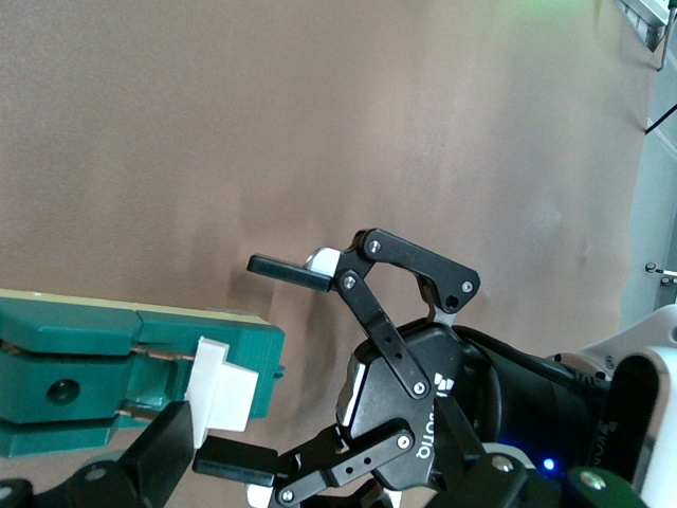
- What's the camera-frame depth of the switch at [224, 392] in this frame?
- roughly 150 mm
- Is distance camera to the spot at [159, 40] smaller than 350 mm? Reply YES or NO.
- YES
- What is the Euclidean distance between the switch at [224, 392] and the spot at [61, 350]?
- roughly 56 mm
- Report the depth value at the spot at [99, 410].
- roughly 123 mm
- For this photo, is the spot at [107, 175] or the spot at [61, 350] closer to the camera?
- the spot at [61, 350]
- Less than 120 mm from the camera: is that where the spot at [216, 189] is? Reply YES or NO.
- NO
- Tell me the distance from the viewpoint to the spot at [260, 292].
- roughly 209 mm
